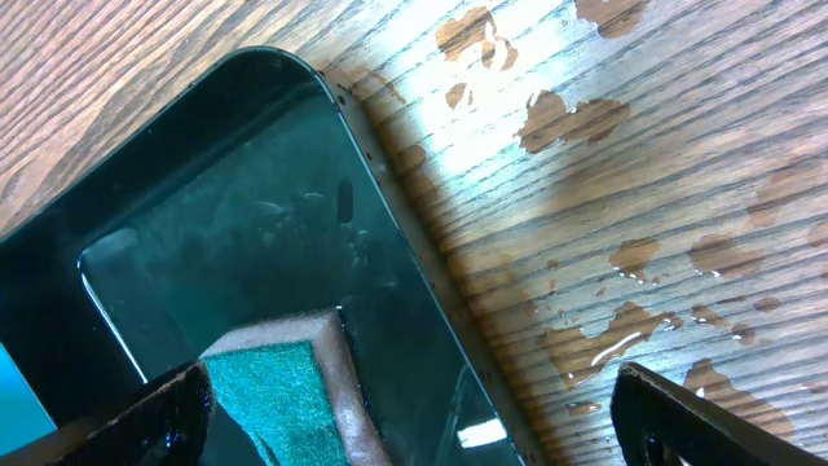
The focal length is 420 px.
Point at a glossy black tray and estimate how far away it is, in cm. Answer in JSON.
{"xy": [230, 227], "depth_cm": 17.9}
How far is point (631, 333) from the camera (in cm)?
14.6
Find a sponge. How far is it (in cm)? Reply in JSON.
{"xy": [280, 366], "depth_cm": 15.4}
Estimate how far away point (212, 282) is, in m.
0.188
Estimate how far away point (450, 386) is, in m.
0.168
